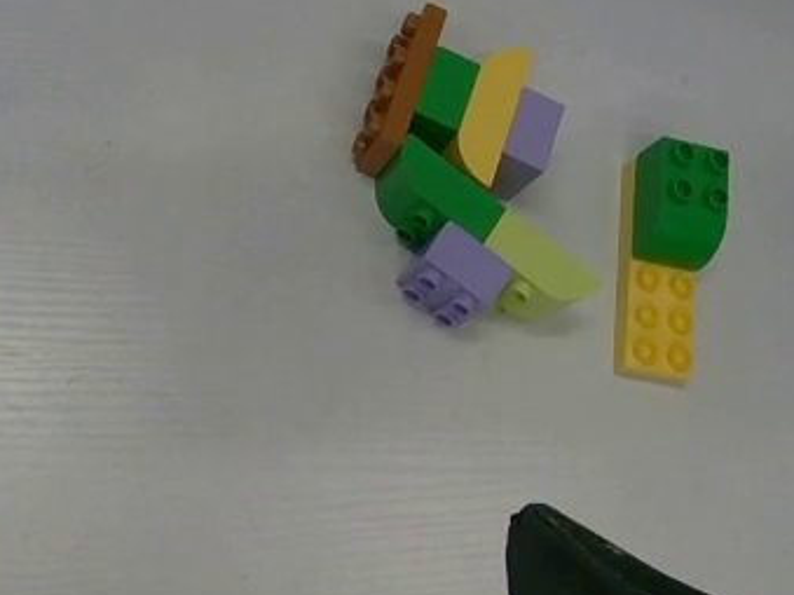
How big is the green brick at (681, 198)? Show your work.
Actual size ~ 5.0 cm
Edge pixels: (673, 266), (688, 142)
Apparent size = sqrt((688 - 673)**2 + (266 - 142)**2) = 125 px
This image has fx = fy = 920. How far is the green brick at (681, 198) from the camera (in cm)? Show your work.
Depth = focal length * actual size / apparent size = 920 * 5.0 / 125 = 36.8 cm
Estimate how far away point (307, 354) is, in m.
0.354
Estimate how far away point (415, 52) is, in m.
0.351
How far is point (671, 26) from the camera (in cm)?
41.8
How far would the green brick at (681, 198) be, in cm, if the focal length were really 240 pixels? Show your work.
Depth = focal length * actual size / apparent size = 240 * 5.0 / 125 = 9.6 cm
